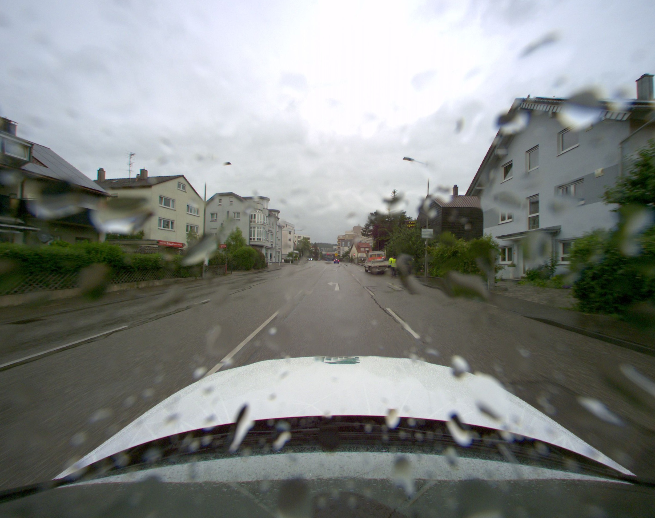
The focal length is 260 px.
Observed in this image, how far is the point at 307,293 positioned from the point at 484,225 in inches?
638

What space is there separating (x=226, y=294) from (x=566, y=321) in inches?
447

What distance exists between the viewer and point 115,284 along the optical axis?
481 inches

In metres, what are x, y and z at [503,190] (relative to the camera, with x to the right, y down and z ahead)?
(12.42, -4.79, 17.88)

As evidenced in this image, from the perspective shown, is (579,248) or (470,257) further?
(470,257)

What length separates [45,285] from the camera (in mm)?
9406

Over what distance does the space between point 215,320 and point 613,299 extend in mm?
9489

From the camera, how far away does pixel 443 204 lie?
28.2 m

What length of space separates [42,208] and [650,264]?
95.3ft

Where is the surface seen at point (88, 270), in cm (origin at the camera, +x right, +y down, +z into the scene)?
(-981, 47, 1089)

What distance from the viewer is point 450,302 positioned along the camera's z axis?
875cm

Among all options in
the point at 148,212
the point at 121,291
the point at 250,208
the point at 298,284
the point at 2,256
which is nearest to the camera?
the point at 2,256

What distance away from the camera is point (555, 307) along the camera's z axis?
7.29m

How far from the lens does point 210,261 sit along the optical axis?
96.8 ft

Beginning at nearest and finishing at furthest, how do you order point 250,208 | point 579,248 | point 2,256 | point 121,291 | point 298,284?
point 579,248, point 2,256, point 121,291, point 298,284, point 250,208

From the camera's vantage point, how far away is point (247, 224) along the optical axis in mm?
44980

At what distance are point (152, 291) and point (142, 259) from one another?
2.28m

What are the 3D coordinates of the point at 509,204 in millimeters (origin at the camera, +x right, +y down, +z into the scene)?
(12449, -3687, 17356)

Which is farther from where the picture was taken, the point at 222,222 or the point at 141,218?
the point at 222,222

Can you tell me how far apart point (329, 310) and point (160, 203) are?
36703mm

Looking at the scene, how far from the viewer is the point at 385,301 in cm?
912

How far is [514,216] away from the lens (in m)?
16.7

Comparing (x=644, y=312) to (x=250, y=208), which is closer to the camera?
(x=644, y=312)
